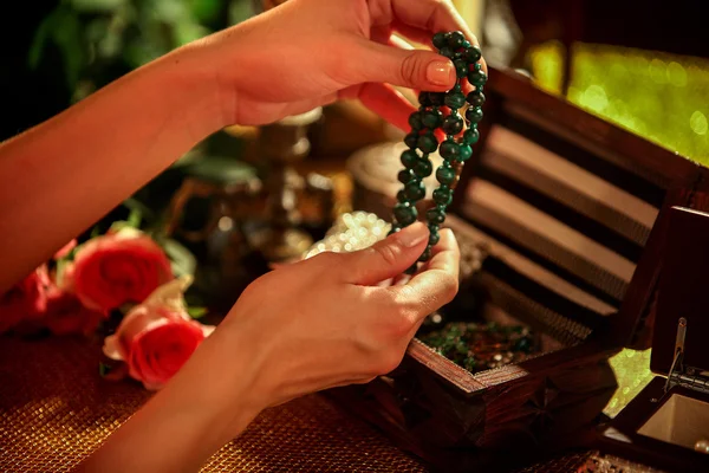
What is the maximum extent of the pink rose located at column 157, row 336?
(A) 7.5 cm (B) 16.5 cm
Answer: A
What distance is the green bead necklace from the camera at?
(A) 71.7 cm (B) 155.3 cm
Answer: A
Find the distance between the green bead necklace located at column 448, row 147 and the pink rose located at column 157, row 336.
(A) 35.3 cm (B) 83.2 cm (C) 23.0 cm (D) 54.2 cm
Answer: C
